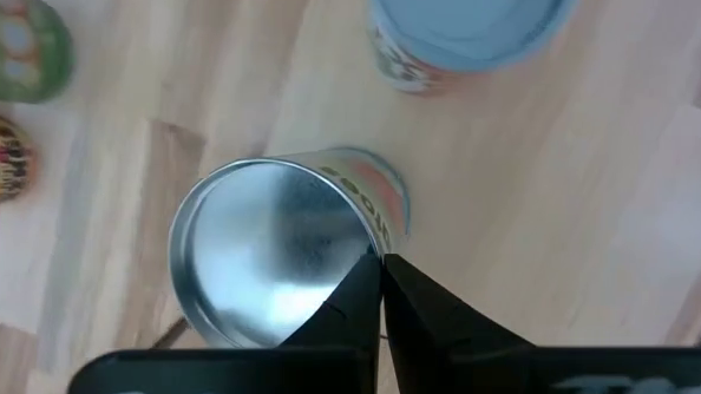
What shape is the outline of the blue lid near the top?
Round
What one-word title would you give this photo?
Cans
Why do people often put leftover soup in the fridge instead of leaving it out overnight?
The cold slows the growth of bacteria, so the soup stays safe to eat for longer.
Okay, how far behind the point seen at x=277, y=255 does the point at x=558, y=78 sit?
Around 4.3 in, I think.
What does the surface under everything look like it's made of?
Wood or wood-look laminate
